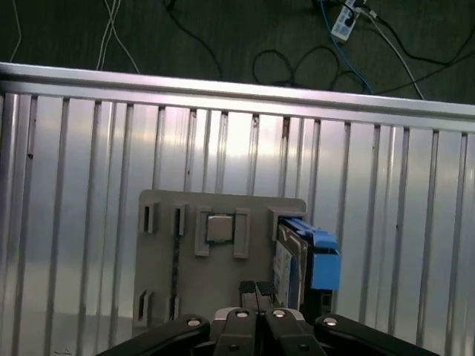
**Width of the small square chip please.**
The small square chip is approximately 1.2 in in width.

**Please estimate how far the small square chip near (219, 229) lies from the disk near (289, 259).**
As the crow flies, the small square chip to the disk is 4.3 in.

